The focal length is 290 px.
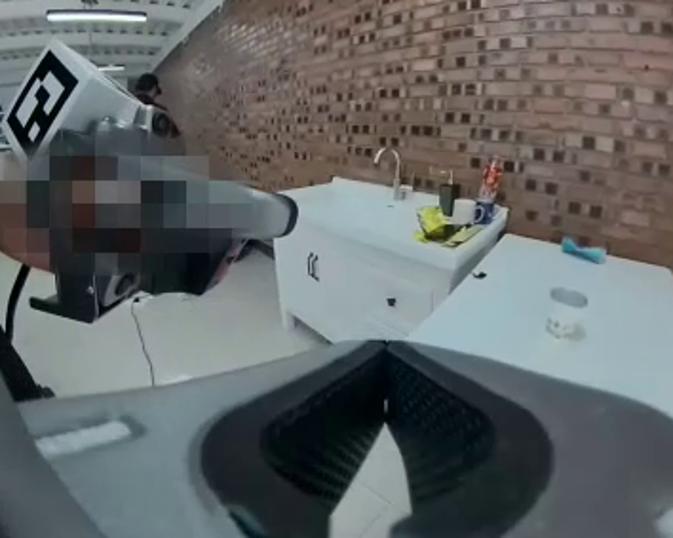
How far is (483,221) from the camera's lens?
95.3 cm

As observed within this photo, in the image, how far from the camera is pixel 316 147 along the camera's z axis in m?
1.729

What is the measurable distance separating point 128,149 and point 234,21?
3009mm

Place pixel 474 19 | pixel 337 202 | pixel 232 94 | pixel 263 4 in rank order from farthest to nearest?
pixel 232 94
pixel 263 4
pixel 337 202
pixel 474 19

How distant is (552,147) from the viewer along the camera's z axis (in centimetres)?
78.8

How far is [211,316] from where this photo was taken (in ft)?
6.164

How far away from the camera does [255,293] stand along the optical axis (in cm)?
211.6

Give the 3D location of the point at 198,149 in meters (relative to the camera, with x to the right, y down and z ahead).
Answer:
(-1.845, -1.461, 3.421)

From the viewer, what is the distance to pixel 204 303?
6.587 ft

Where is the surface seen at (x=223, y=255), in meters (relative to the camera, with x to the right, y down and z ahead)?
(-0.073, -0.007, 0.185)

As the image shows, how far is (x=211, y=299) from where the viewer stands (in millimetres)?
2054

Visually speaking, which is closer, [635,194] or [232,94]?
[635,194]

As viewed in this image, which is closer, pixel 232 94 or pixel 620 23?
pixel 620 23

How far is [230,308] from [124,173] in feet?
6.409

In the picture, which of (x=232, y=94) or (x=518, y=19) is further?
(x=232, y=94)

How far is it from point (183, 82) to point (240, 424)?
481.5 centimetres

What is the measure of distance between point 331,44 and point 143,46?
522.1 cm

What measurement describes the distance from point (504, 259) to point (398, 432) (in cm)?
83.5

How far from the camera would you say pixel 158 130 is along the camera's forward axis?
0.174 metres

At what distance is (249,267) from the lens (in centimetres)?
246.6

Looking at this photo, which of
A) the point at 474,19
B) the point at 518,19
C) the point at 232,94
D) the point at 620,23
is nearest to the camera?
the point at 620,23

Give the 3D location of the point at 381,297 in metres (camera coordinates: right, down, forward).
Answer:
(0.158, 0.105, 1.041)

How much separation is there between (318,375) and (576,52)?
1204mm
